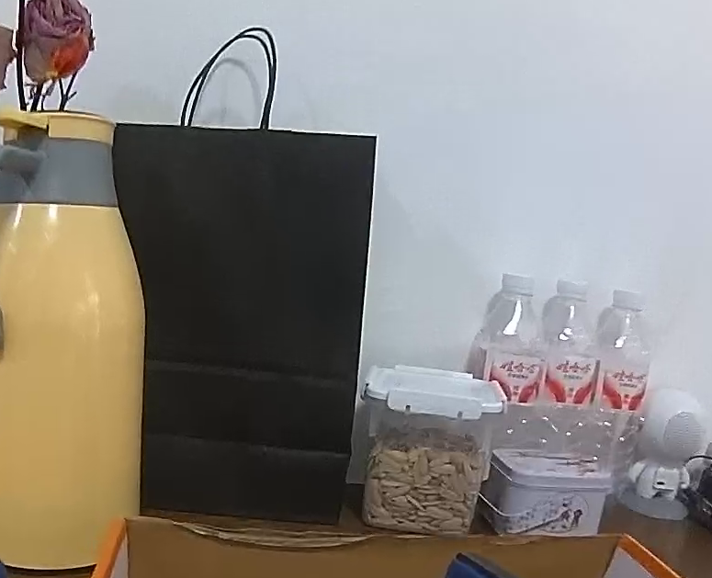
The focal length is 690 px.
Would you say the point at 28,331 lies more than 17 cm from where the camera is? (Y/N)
Y.
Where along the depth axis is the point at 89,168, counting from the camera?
Approximately 42.9 cm.
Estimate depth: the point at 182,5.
Approximately 63.4 cm.
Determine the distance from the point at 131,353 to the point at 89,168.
Approximately 13.1 cm.
